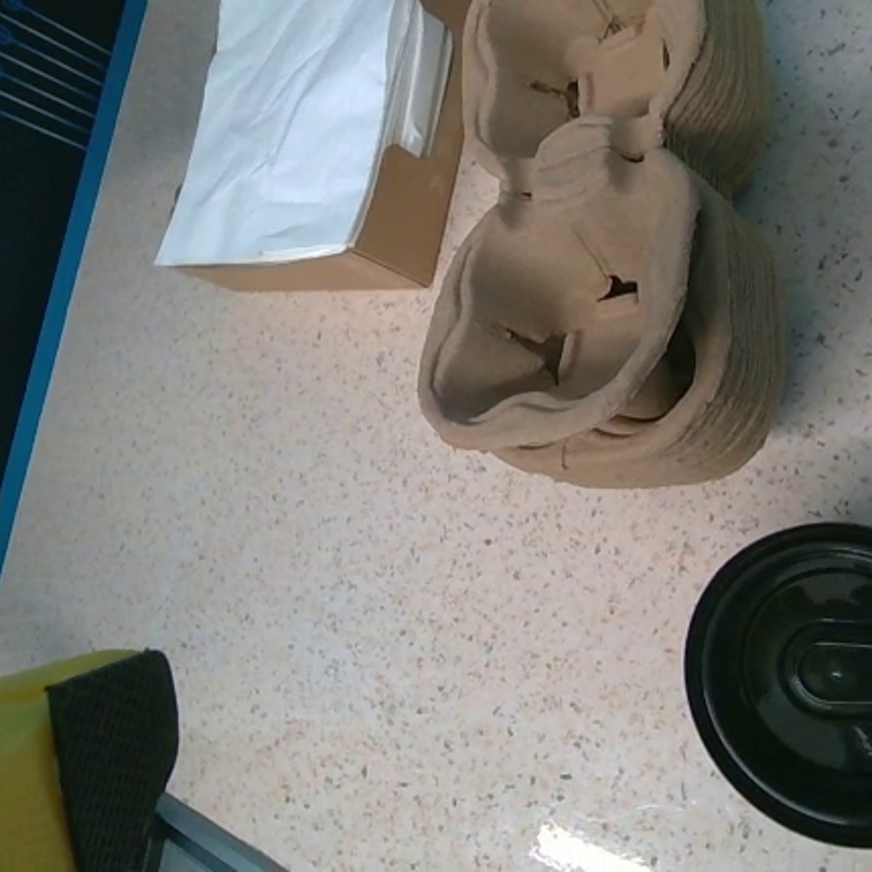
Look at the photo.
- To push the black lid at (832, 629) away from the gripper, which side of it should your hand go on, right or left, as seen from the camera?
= left
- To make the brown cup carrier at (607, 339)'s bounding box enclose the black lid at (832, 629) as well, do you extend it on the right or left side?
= right
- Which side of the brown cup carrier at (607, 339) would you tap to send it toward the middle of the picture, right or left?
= right
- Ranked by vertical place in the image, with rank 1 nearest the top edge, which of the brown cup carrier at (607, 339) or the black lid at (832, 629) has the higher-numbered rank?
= the black lid
